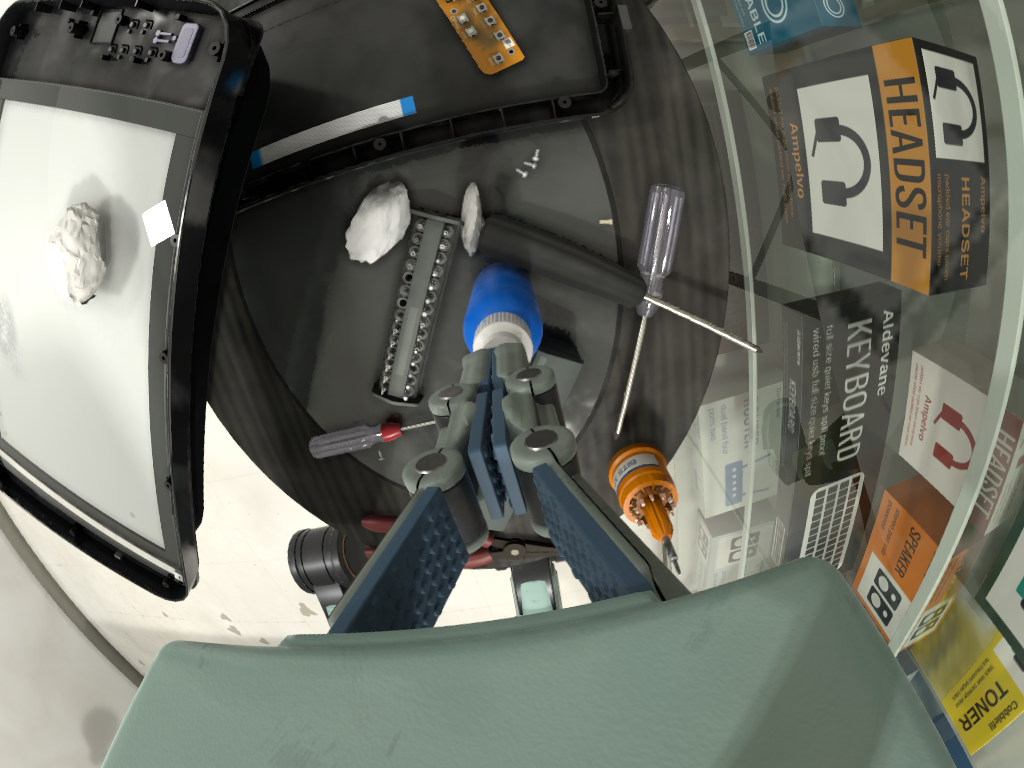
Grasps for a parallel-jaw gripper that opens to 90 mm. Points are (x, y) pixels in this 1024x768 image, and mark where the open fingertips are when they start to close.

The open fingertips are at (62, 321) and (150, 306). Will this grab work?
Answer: No

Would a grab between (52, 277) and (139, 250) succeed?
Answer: Yes

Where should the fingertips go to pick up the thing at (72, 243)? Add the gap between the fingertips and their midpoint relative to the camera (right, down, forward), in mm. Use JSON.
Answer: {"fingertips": [[71, 184], [108, 328]], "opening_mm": 89, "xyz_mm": [-239, -72, 175]}

